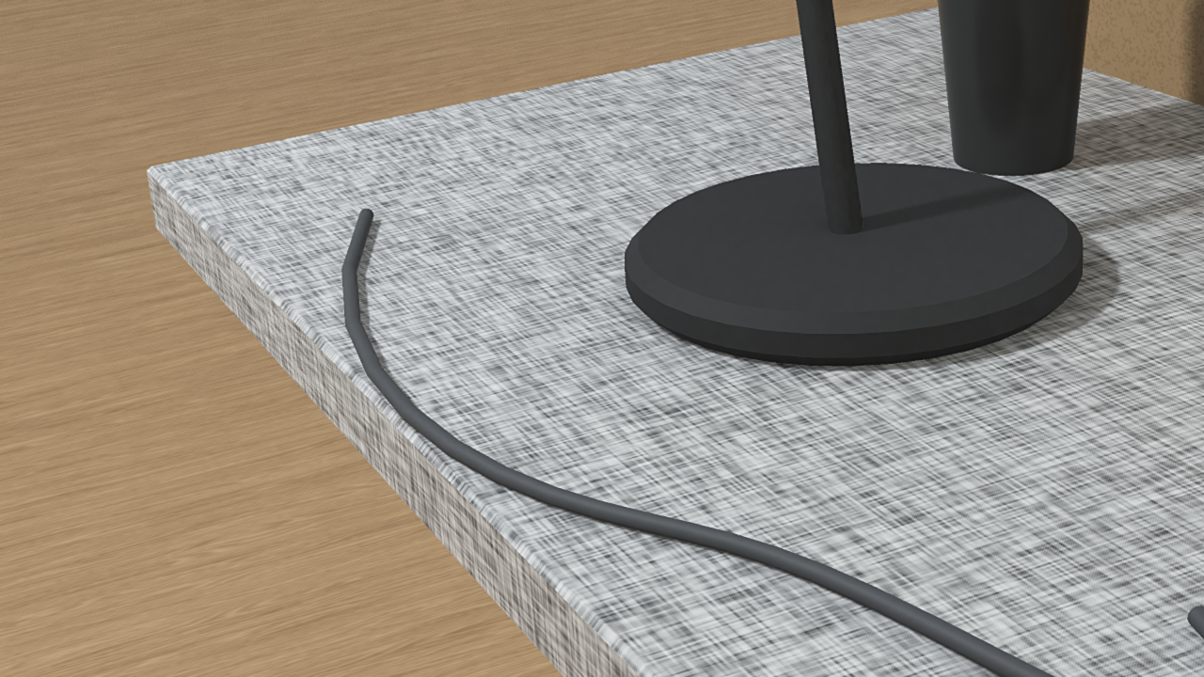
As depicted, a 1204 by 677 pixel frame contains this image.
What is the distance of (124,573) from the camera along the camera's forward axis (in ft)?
6.82

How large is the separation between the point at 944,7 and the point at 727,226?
0.14m

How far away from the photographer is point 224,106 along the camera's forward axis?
358.3cm

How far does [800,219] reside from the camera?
2.392 feet

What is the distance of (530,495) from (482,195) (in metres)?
0.27

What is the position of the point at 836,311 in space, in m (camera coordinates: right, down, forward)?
(0.072, -0.008, 0.651)

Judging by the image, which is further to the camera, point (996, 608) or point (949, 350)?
point (949, 350)

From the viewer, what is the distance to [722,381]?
65.3 centimetres

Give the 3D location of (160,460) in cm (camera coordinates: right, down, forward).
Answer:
(-48.2, 13.3, 231.2)

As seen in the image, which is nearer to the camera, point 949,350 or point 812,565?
point 812,565

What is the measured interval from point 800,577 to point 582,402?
0.13 meters

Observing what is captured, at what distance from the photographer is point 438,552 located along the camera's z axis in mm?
2071

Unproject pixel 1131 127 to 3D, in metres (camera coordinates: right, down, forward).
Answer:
(0.213, -0.085, 0.852)

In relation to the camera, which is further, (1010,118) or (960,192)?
(1010,118)

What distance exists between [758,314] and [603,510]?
4.46 inches

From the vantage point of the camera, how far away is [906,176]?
763mm

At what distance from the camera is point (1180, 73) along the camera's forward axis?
2.885 feet

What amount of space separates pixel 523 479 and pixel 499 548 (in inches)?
0.85

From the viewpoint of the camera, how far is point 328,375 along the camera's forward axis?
0.70 m

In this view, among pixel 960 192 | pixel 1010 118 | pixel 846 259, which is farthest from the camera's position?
pixel 1010 118

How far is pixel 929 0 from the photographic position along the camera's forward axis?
3891 millimetres

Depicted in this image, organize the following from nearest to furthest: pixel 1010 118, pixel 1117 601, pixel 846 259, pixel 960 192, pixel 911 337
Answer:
pixel 1117 601, pixel 911 337, pixel 846 259, pixel 960 192, pixel 1010 118

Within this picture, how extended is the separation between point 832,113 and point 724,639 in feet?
0.81
